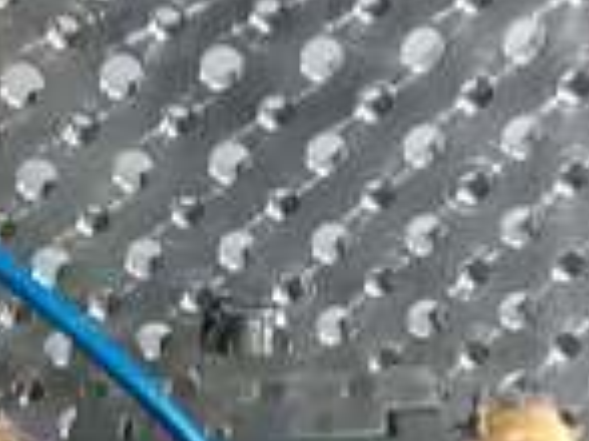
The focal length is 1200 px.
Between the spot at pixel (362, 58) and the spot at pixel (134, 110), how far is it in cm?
approx. 5 cm
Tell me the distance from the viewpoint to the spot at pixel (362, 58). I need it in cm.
approx. 24 cm
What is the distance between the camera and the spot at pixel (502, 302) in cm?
approx. 26 cm
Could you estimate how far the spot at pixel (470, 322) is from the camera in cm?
approx. 26 cm
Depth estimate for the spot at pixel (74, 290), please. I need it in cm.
approx. 26 cm
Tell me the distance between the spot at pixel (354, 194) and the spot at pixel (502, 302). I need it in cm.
approx. 4 cm
